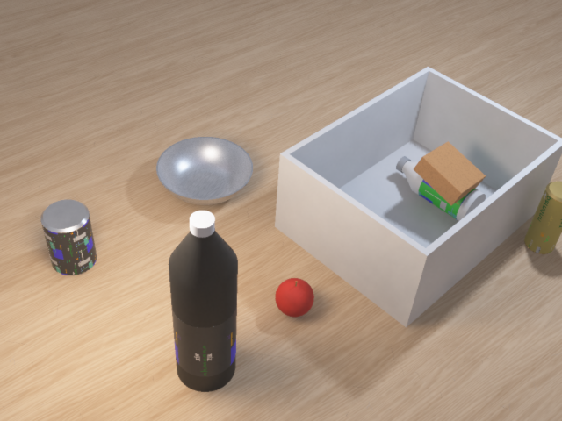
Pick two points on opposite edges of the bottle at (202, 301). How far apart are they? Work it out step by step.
Actual size ~ 8.4 cm
Edge pixels: (171, 301), (236, 301)
Size in the image = 236 - 171 = 65 px
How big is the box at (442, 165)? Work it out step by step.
Actual size ~ 9.7 cm
Edge pixels: (428, 152), (469, 191)
Size in the image = sqrt((469 - 428)**2 + (191 - 152)**2) = 57 px
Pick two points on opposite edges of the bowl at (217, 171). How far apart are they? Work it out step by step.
Actual size ~ 17.5 cm
Edge pixels: (156, 171), (252, 171)
Size in the image = 252 - 156 = 96 px
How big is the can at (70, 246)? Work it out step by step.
Actual size ~ 12.6 cm
Edge pixels: (61, 200), (76, 275)
Size in the image = sqrt((76 - 61)**2 + (275 - 200)**2) = 76 px
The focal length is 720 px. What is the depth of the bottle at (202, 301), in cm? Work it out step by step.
Distance = focal length * actual size / size in the image = 720 * 8.4 / 65 = 93.0 cm
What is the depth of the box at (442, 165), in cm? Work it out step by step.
Distance = focal length * actual size / size in the image = 720 * 9.7 / 57 = 122.5 cm
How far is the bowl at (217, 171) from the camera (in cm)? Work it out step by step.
Distance = focal length * actual size / size in the image = 720 * 17.5 / 96 = 131.2 cm
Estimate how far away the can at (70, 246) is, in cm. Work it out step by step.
Distance = focal length * actual size / size in the image = 720 * 12.6 / 76 = 119.4 cm
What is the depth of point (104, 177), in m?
1.366
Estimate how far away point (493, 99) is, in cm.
162.4
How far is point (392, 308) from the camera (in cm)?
115.7
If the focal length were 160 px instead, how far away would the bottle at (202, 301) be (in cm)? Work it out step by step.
Distance = focal length * actual size / size in the image = 160 * 8.4 / 65 = 20.7 cm
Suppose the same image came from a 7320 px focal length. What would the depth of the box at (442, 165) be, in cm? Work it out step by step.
Distance = focal length * actual size / size in the image = 7320 * 9.7 / 57 = 1245.7 cm
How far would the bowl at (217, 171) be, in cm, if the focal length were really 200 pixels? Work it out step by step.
Distance = focal length * actual size / size in the image = 200 * 17.5 / 96 = 36.5 cm
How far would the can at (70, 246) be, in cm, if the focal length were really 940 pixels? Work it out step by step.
Distance = focal length * actual size / size in the image = 940 * 12.6 / 76 = 155.8 cm
